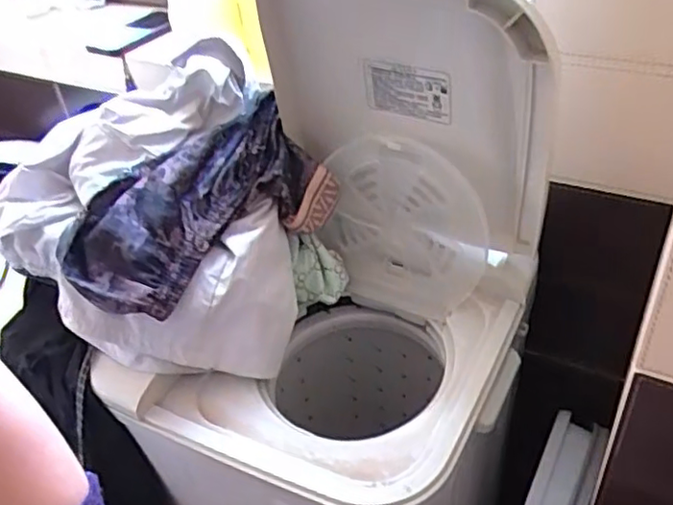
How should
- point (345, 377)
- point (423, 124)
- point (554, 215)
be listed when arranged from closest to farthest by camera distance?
1. point (423, 124)
2. point (554, 215)
3. point (345, 377)

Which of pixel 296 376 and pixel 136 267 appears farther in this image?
pixel 296 376

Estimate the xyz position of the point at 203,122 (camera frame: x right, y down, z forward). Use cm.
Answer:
(-15.4, -15.0, 75.0)

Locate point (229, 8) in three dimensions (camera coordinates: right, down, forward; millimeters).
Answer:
(-168, -385, 1024)

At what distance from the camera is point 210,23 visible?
1088 mm

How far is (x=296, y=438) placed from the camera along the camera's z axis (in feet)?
2.20

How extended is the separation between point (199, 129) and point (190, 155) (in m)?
0.04

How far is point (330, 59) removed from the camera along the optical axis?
28.29 inches

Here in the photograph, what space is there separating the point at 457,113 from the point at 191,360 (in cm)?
37.8

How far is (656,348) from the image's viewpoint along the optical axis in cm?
52.8

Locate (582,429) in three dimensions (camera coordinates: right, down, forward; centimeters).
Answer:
(35.6, 25.7, 94.1)

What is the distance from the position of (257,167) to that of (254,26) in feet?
1.25

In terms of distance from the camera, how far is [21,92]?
1213mm

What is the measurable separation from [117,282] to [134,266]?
0.080ft

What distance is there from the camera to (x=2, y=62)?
119.4 centimetres

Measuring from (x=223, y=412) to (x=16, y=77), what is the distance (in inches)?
33.49

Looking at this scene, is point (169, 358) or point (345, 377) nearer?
point (169, 358)

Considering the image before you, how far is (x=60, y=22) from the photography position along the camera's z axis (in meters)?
1.27

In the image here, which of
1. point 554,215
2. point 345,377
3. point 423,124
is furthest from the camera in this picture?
point 345,377

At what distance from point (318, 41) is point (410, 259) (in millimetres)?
271

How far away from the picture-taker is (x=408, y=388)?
96.2 centimetres

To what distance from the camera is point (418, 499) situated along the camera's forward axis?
59.5cm

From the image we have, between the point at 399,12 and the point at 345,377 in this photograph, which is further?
the point at 345,377
